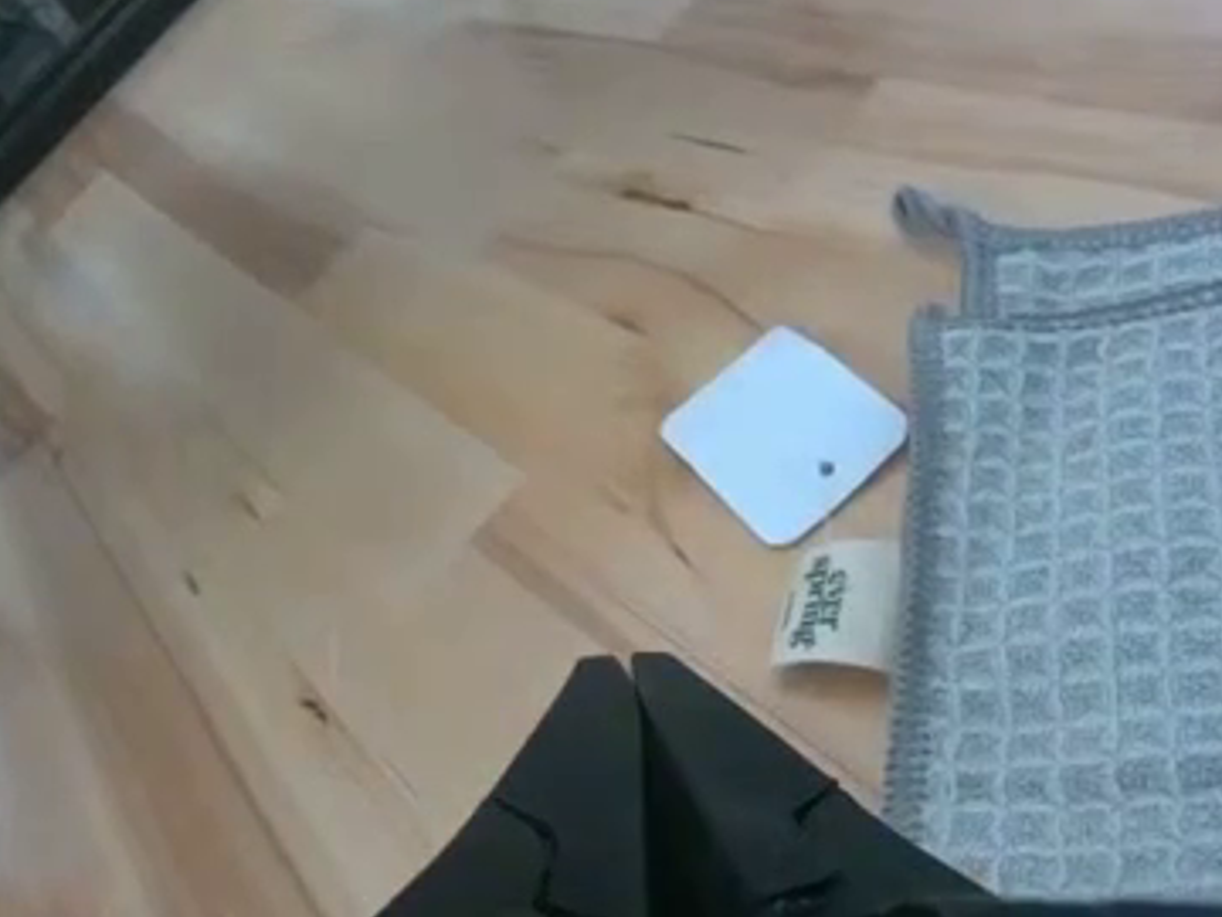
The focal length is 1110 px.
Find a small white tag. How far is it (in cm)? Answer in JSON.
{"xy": [843, 592], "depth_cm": 18.8}
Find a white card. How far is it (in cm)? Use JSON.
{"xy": [789, 433], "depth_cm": 22.1}
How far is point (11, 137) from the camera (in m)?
0.654
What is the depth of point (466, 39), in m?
0.417
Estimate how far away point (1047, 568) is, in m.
0.169
